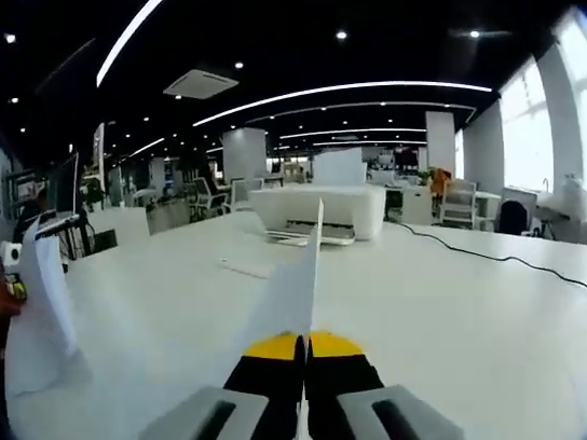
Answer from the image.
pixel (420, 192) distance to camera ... 2551 millimetres
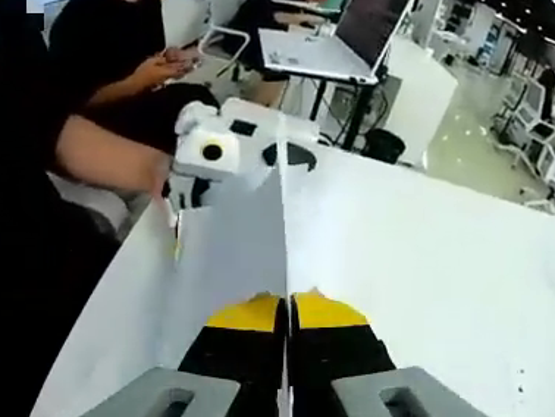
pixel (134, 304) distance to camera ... 318 millimetres
